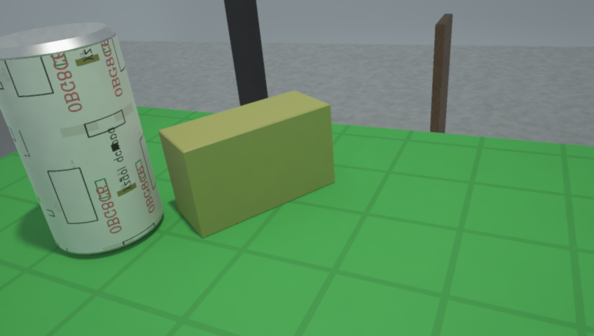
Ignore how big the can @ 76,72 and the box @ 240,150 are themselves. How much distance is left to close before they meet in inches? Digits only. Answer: 0.3
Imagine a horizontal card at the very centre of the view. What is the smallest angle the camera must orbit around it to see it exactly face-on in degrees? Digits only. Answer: 62
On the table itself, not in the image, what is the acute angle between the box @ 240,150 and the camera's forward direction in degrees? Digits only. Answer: 59
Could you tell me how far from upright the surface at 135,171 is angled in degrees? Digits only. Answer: 0
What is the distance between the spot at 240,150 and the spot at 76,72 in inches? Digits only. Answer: 3.7
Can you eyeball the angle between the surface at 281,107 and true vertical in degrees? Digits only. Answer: 90
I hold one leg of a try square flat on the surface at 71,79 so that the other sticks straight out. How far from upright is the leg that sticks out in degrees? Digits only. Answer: 90
